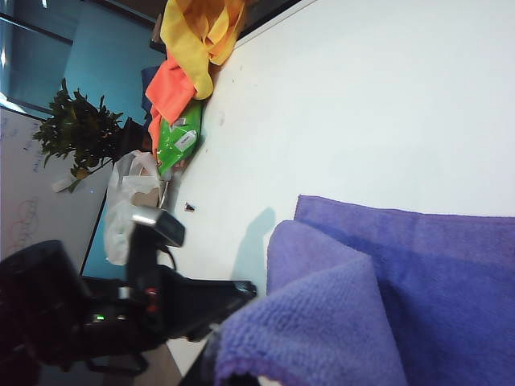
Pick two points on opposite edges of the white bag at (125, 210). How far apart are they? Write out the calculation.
Actual size ≈ 25.2 cm
Endpoints: (110, 261), (144, 152)
Size in the image = √((144 − 110)² + (261 − 152)²) = 114 px
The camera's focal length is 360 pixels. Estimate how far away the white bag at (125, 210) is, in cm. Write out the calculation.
Depth = focal length × actual size ÷ size in the image = 360 × 25.2 ÷ 114 = 79.6 cm
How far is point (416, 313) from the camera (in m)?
0.24
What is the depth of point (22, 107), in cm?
277.7
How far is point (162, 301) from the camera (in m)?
0.30
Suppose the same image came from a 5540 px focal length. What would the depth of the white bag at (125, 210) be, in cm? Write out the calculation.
Depth = focal length × actual size ÷ size in the image = 5540 × 25.2 ÷ 114 = 1224.6 cm
